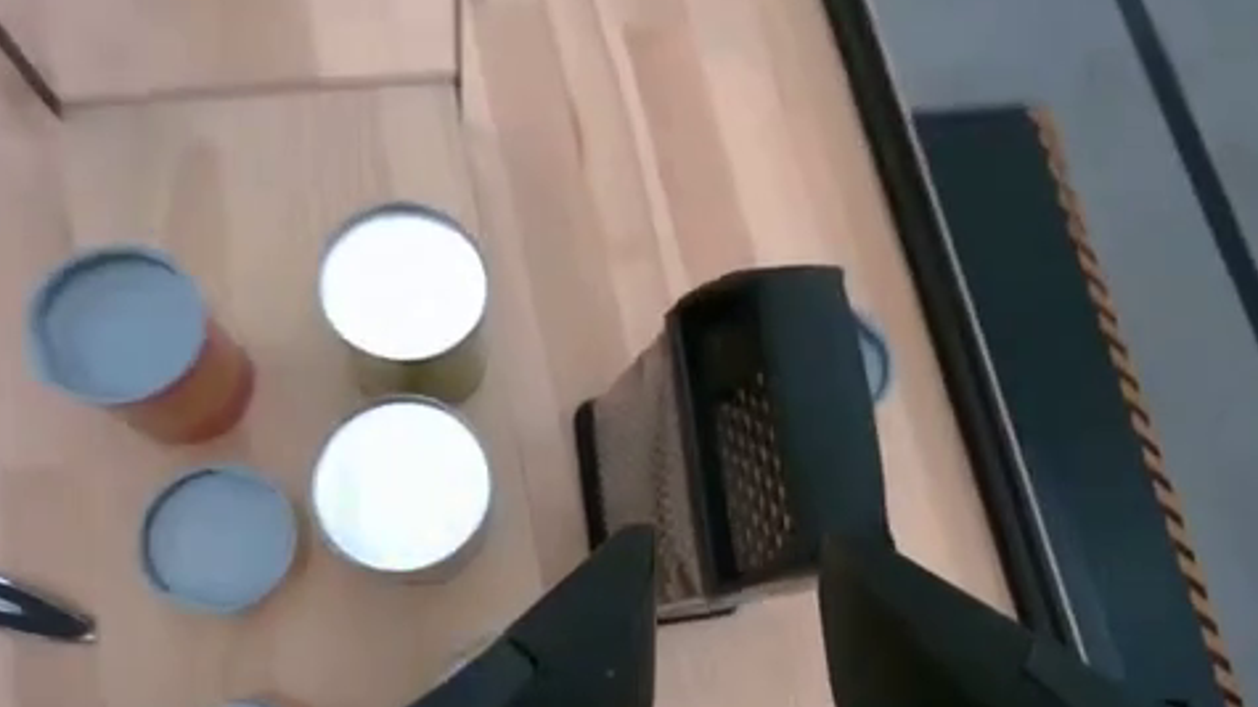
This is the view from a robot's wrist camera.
In camera coordinates, the small red-labelled can seen at <136, 350> has a depth of 33.4 centimetres.
For the small red-labelled can seen at <136, 350>, the width is 6.0 centimetres.
From the viewpoint of this photo, the silver-topped can seen at <401, 258> is 34.6 centimetres away.
